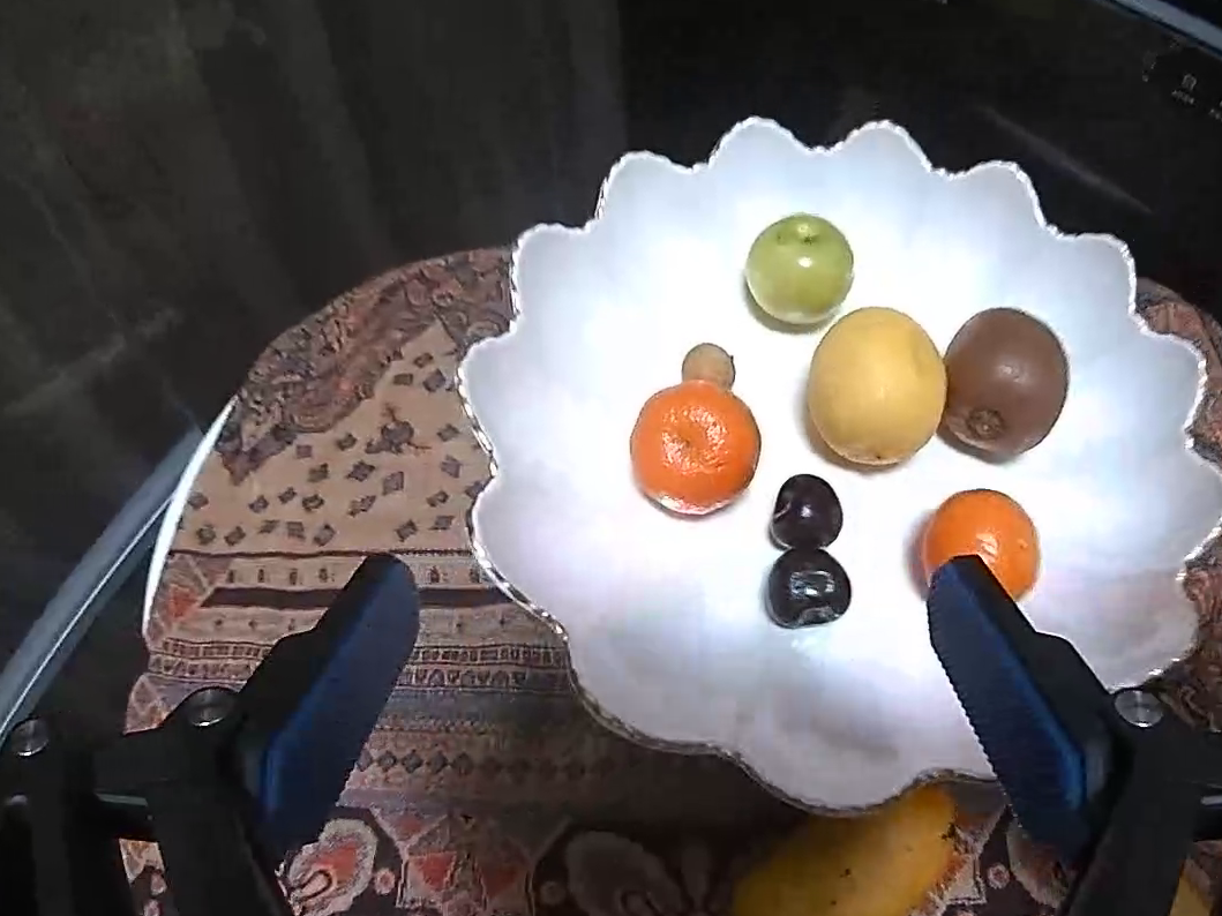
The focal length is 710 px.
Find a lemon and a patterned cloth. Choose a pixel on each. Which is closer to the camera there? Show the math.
Lemon: at (876, 374), depth ≈ 24.8 cm
Patterned cloth: at (510, 895), depth ≈ 18.3 cm
Comparison: 18.3 < 24.8
Closer to the camera: patterned cloth
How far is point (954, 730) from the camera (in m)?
0.19
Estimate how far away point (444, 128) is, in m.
0.45
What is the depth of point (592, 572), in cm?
22.7
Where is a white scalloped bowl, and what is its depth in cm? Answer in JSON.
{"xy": [844, 713], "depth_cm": 20.7}
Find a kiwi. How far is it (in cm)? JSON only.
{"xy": [1004, 363], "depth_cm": 25.2}
